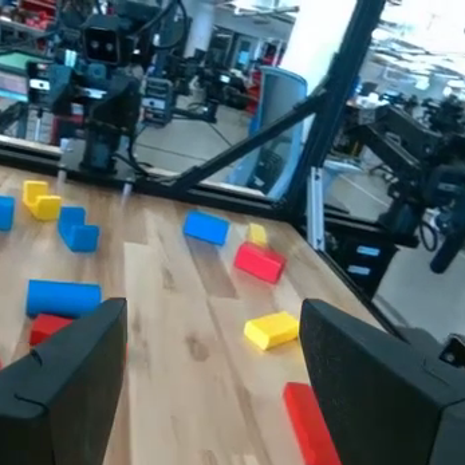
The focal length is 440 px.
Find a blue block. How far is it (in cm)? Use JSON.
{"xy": [64, 299], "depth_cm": 37.5}
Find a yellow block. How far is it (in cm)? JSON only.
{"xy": [274, 328], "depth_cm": 43.5}
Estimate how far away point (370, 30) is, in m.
0.674
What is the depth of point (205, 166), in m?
0.756
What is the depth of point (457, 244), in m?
0.838
